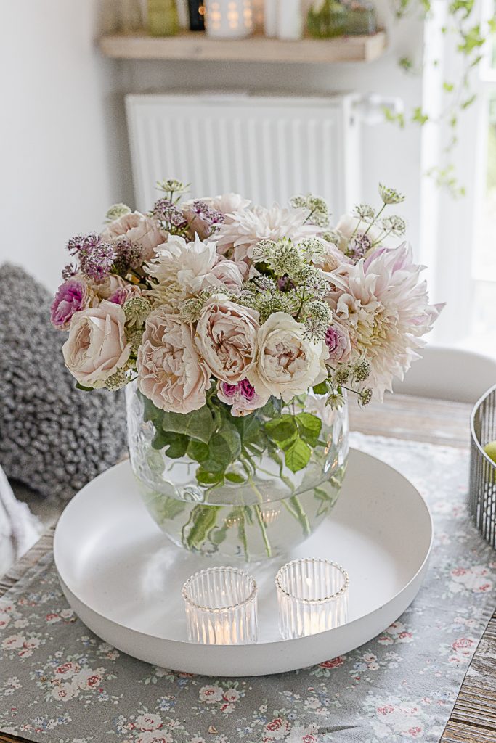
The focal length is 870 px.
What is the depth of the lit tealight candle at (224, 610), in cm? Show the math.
Opposite edges: (219, 566), (219, 645)
Real span ≈ 8.3 cm
Apparent span = 645 − 566 = 79 px
Distance = focal length × real span ÷ apparent span = 870 × 8.3 ÷ 79 = 91.4 cm
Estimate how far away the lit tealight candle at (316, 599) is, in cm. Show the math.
Opposite edges: (311, 558), (311, 635)
Real span ≈ 8.3 cm
Apparent span = 635 − 558 = 77 px
Distance = focal length × real span ÷ apparent span = 870 × 8.3 ÷ 77 = 93.8 cm
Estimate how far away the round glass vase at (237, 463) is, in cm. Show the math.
Opposite edges: (129, 457), (347, 457)
Real span ≈ 24.8 cm
Apparent span = 347 − 129 = 218 px
Distance = focal length × real span ÷ apparent span = 870 × 24.8 ÷ 218 = 99.0 cm
